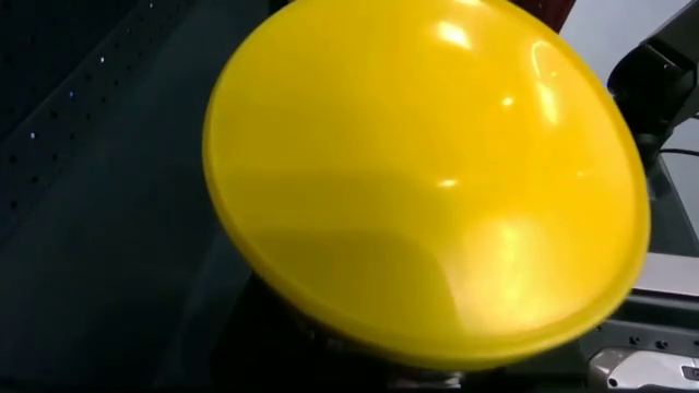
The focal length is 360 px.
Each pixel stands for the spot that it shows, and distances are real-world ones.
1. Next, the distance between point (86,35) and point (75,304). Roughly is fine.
25 centimetres
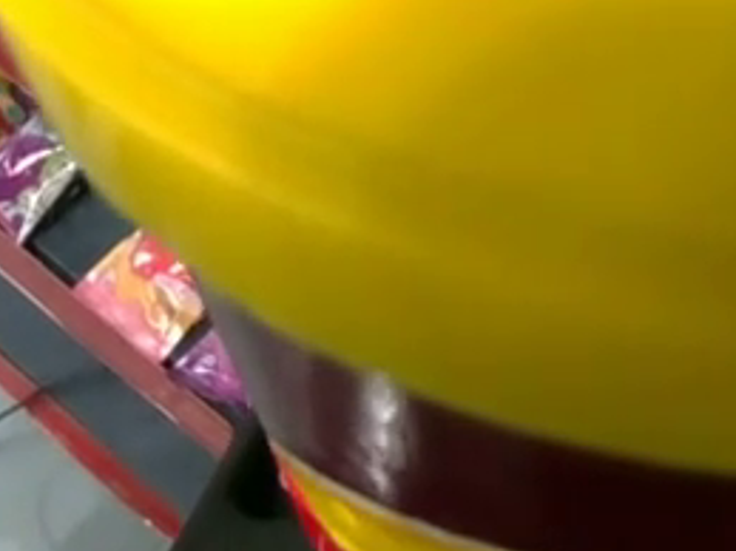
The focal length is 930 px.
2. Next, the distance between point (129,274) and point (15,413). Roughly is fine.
59 centimetres
